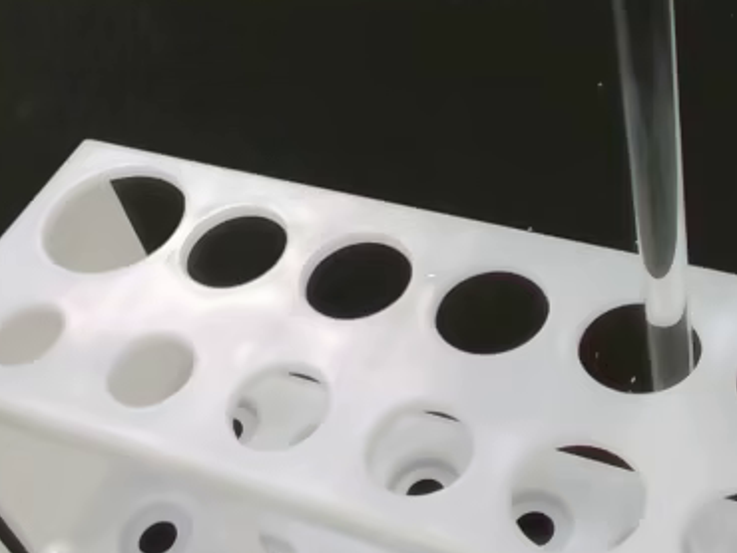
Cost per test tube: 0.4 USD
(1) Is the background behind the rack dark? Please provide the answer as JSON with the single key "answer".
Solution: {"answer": "yes"}
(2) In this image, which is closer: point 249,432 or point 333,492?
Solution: point 333,492
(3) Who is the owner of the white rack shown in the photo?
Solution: The photo does not indicate who owns the rack.
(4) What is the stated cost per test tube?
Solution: 0.4 USD
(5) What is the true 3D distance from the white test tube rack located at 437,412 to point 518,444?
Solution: 1.7 cm
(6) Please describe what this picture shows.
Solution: The picture shows a white rack with rows of round holes against a dark background, with a clear, transparent tube or rod positioned at one of the holes on the right.
